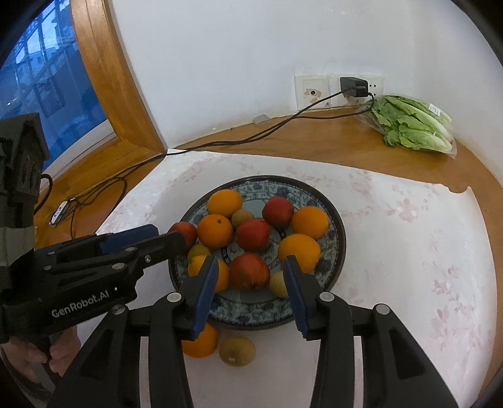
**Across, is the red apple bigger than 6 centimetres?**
no

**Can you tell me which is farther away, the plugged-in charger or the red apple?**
the plugged-in charger

